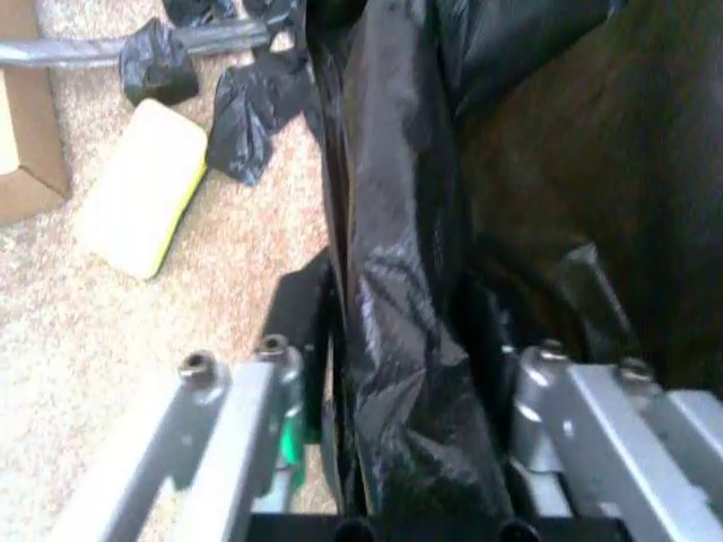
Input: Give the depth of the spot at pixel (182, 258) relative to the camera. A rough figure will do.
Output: 339 millimeters.
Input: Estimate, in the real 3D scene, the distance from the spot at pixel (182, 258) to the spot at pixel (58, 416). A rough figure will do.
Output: 137 millimeters.
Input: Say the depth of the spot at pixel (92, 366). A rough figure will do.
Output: 316 millimeters.
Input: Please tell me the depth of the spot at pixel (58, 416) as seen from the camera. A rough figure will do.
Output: 305 millimeters.
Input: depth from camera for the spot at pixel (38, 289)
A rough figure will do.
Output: 319 millimeters.
